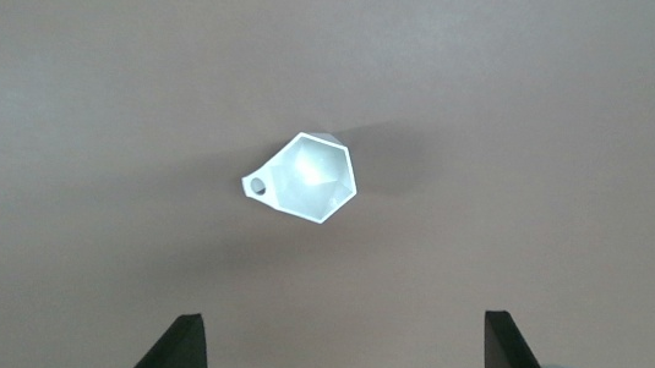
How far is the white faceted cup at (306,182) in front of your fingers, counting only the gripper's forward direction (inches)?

14.0 inches

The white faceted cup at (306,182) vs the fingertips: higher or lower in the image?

higher

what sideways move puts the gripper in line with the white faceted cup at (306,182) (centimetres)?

6.2 centimetres to the left

